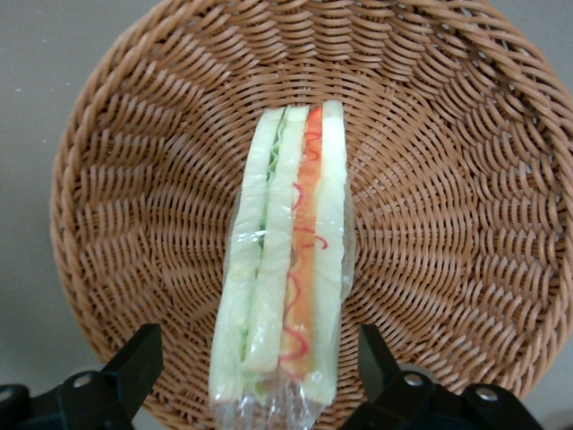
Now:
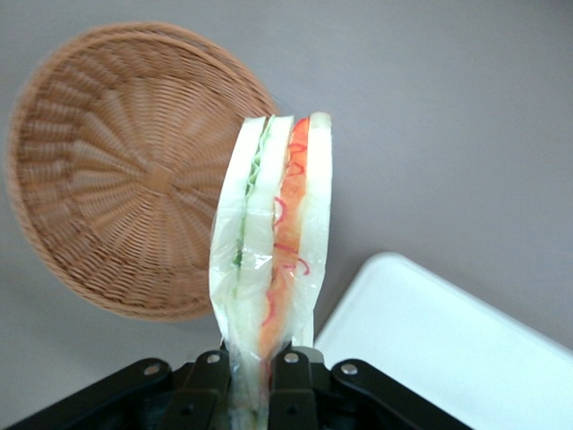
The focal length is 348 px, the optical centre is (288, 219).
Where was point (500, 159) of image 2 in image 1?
out of view
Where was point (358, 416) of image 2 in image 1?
on the gripper
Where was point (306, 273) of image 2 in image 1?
moved
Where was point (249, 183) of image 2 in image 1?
moved
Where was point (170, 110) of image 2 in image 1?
[358, 132]
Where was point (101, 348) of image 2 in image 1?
out of view
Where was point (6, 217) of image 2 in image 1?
[30, 221]
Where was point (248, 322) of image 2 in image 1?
moved
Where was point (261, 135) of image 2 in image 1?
moved
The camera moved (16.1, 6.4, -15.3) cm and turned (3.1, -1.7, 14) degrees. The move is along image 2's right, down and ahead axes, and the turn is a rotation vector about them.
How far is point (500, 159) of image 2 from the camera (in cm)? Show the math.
Same point in image 1: out of view, so can't triangulate
Depth by eye: about 37.0 cm
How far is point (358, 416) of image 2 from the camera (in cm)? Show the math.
Same point in image 1: it moves with the camera, so can't triangulate
Depth by eye: about 10.4 cm
